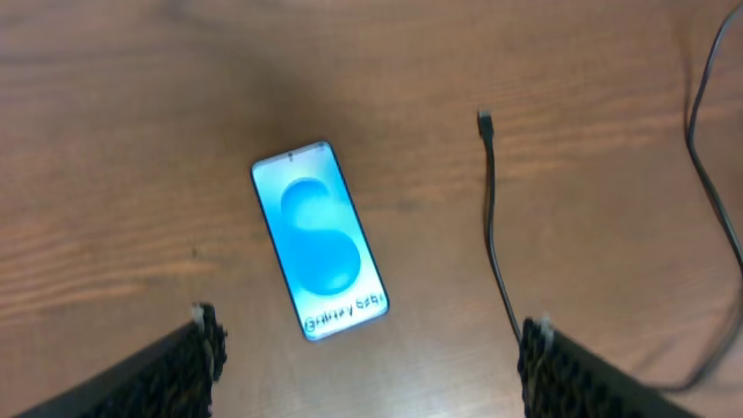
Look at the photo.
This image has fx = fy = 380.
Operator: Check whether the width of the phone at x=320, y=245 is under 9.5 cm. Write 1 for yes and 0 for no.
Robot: 1
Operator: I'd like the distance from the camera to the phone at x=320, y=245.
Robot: Roughly 32 cm.
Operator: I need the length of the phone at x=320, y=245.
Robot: Around 16 cm, longest side.
